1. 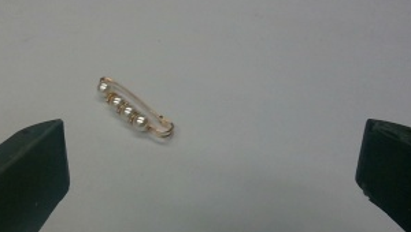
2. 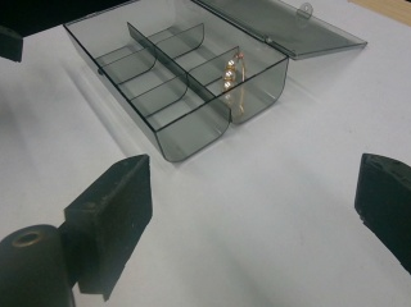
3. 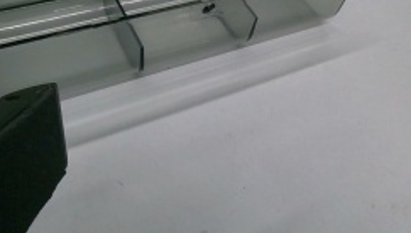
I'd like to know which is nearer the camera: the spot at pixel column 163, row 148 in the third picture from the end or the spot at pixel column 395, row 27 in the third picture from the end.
The spot at pixel column 163, row 148 in the third picture from the end

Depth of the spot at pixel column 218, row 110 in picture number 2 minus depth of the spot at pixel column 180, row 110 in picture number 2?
-5.0 cm

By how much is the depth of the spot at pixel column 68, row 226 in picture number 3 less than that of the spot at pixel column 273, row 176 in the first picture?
3.6 cm

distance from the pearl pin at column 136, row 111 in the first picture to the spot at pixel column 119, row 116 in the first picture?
1.7 cm

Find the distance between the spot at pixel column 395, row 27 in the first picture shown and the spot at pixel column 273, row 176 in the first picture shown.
18.3 cm

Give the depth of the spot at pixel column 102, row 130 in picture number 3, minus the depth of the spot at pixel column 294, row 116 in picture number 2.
-6.9 cm

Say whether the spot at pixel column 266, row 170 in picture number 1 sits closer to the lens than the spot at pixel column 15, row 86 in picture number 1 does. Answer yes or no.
Yes

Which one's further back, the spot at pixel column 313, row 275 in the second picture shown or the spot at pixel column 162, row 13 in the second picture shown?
The spot at pixel column 162, row 13 in the second picture shown

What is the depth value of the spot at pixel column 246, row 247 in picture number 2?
17.2 cm

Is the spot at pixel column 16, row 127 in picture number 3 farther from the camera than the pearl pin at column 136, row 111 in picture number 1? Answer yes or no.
No

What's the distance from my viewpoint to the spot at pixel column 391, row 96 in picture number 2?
23.6 cm

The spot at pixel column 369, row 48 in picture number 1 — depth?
24.6 cm

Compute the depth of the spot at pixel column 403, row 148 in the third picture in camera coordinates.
18.1 cm

